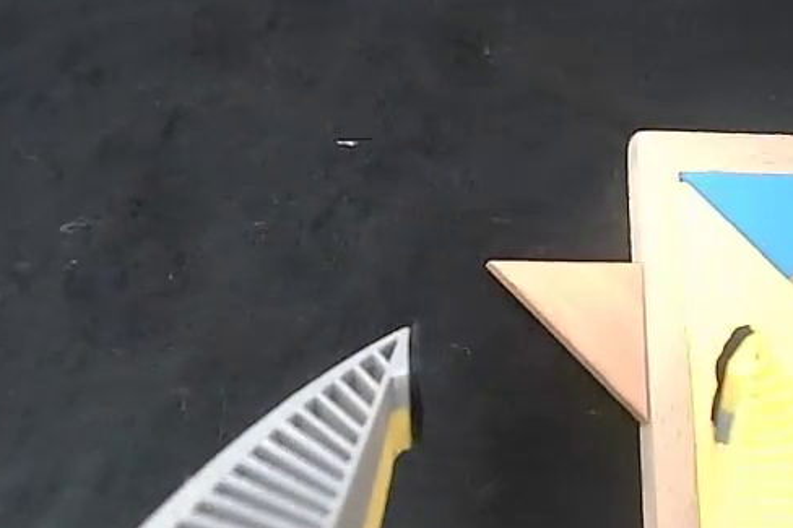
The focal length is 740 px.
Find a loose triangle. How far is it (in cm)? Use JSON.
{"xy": [592, 317], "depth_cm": 16.6}
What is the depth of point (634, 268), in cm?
16.9
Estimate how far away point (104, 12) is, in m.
0.17
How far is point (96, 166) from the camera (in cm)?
16.6
